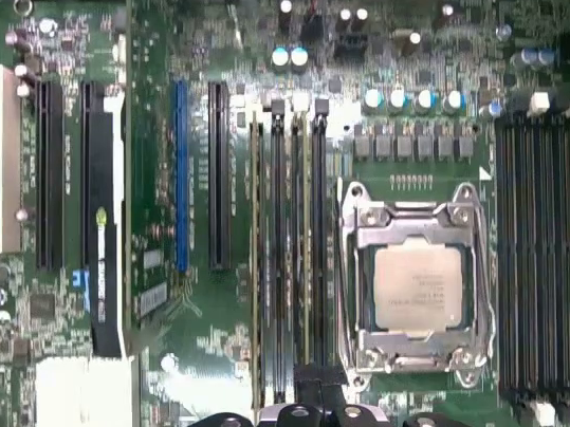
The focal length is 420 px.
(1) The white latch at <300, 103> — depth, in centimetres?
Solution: 19.1
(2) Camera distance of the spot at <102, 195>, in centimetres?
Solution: 13.7
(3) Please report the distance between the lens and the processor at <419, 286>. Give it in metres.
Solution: 0.200
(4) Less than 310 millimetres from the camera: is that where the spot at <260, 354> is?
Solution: Yes.
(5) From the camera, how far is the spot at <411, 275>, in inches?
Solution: 7.9
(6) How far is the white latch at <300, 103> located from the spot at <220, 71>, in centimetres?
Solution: 4.8
